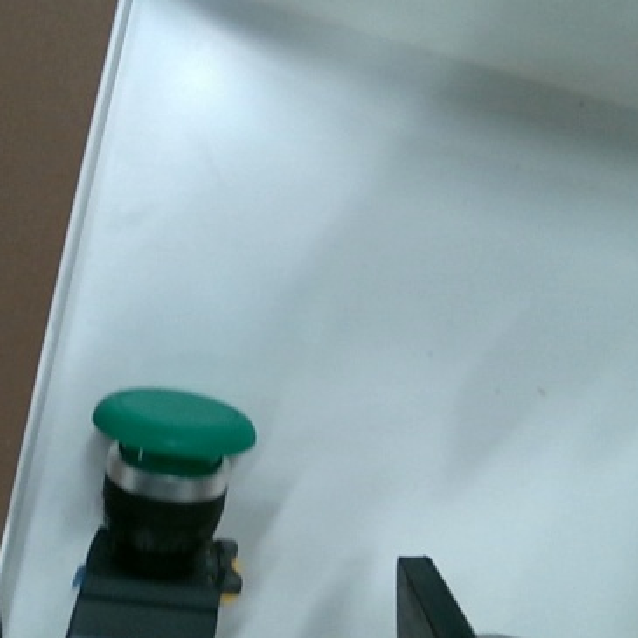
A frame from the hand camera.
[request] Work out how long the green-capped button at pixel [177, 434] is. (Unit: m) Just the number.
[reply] 0.037
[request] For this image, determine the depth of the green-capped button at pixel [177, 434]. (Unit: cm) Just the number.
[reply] 14.8
